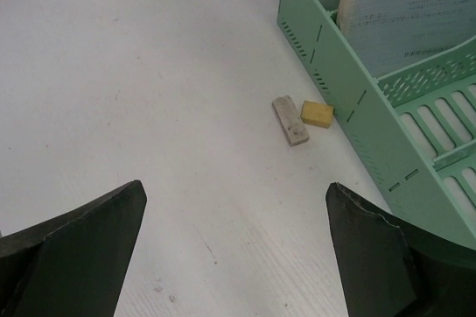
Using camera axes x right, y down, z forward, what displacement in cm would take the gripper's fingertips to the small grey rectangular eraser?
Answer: (4.7, -5.1, 20.9)
